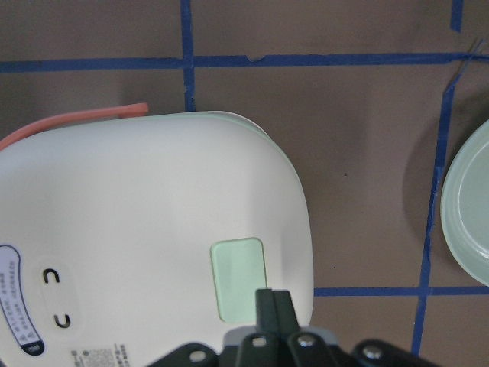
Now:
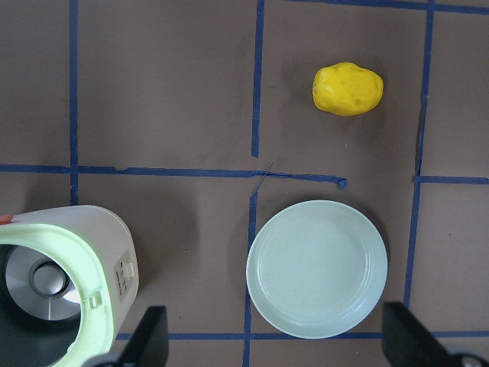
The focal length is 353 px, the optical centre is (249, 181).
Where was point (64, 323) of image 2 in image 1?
hidden
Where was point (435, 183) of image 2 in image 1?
out of view
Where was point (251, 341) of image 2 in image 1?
[428, 297]
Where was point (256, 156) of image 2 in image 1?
[457, 29]
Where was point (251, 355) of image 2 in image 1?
[427, 316]
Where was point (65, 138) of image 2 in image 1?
[173, 13]
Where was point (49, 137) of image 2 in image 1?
[150, 13]
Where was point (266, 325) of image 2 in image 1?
[451, 276]
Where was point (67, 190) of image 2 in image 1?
[180, 94]
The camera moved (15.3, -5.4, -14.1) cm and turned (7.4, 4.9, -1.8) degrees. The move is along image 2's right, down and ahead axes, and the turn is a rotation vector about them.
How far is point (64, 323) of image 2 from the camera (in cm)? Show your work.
In image 1: hidden, so can't triangulate
Estimated depth ≈ 45.0 cm
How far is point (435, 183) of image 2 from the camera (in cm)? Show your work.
In image 1: out of view, so can't triangulate
Estimated depth ≈ 50.9 cm
